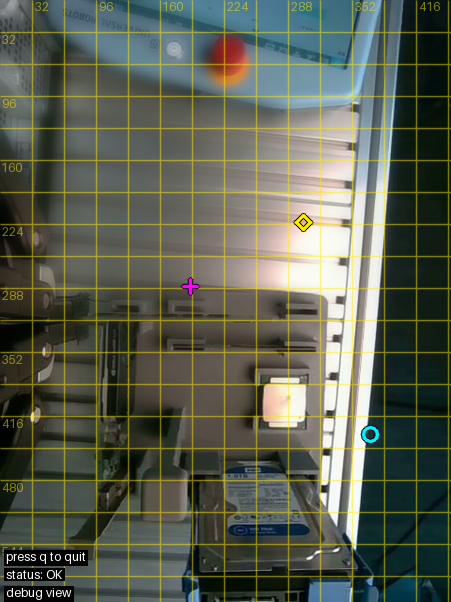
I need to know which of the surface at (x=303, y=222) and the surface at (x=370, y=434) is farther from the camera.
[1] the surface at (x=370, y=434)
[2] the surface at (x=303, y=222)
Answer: [1] the surface at (x=370, y=434)
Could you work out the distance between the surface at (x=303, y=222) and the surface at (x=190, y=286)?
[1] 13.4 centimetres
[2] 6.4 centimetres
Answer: [1] 13.4 centimetres
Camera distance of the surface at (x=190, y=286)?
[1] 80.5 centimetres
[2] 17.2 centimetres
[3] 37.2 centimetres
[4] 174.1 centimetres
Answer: [3] 37.2 centimetres
